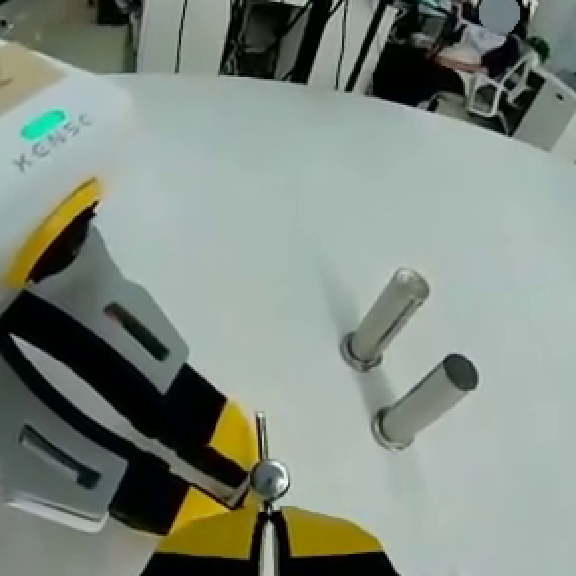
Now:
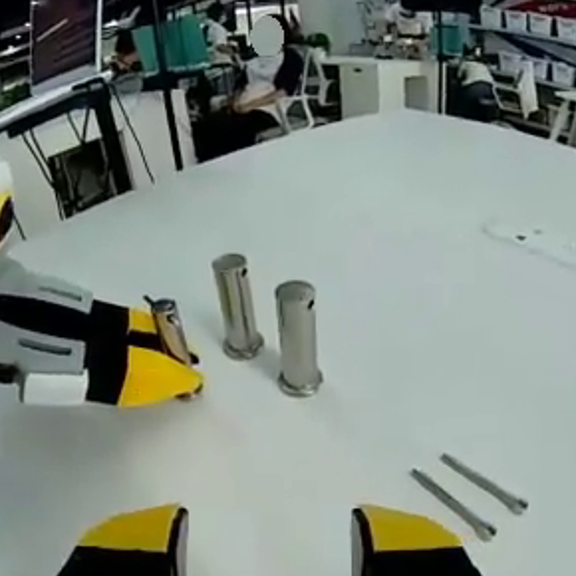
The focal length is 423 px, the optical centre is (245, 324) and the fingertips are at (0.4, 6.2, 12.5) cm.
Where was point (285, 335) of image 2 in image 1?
[418, 392]
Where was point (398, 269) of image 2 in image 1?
[525, 360]
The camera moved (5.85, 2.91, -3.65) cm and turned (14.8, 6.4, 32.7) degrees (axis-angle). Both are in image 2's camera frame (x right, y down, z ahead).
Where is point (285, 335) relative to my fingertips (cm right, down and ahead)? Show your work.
Same point in image 1: (418, 392)
Lens distortion: too large to triangulate
Depth by eye ≈ 21.8 cm
Right of the camera = (x − centre x) × depth ÷ focal length = (285 − 245) × 21.8 ÷ 423 = 2.1 cm
Down from the camera = (y − centre y) × depth ÷ focal length = (335 − 324) × 21.8 ÷ 423 = 0.6 cm
From the fingertips = (right, down, depth) − fingertips = (2.1, 0.6, 21.8) − (0.4, 6.2, 12.5) = (1.7, -5.6, 9.3) cm
Between the fingers? no
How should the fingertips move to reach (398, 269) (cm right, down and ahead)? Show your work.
Same point in image 1: (525, 360)
Lens distortion: too large to triangulate
Depth by eye ≈ 32.9 cm
Right of the camera ≈ 12.5 cm
Down from the camera ≈ -4.6 cm
From the fingertips = (right, down, depth) − fingertips = (12.5, -4.6, 32.9) − (0.4, 6.2, 12.5) = (12.1, -10.8, 20.4) cm
Between the fingers? no
